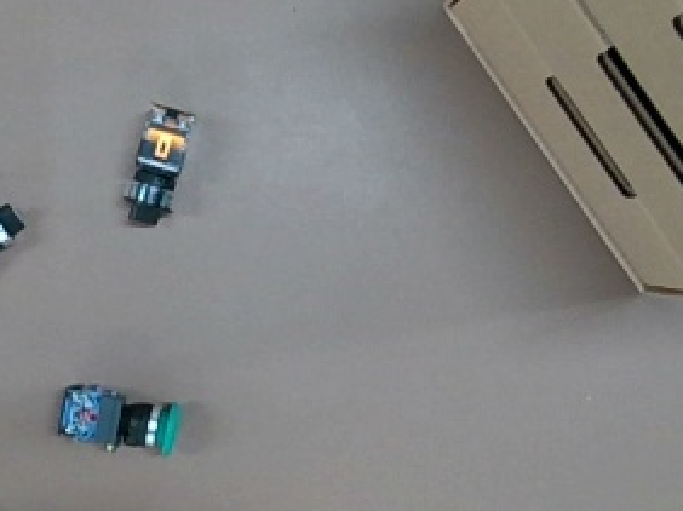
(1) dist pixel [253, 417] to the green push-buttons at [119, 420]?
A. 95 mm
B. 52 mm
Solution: A
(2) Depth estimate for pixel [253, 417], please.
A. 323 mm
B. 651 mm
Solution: B
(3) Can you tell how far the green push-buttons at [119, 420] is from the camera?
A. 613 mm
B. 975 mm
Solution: A
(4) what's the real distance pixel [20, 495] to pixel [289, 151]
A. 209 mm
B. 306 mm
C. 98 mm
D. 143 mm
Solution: B
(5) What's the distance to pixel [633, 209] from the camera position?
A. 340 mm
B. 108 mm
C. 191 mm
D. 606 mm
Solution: D
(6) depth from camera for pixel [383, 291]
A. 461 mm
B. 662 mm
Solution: B
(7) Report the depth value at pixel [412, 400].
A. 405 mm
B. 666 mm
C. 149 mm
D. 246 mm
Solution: B
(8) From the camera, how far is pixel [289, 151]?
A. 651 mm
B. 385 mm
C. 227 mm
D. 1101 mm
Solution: A
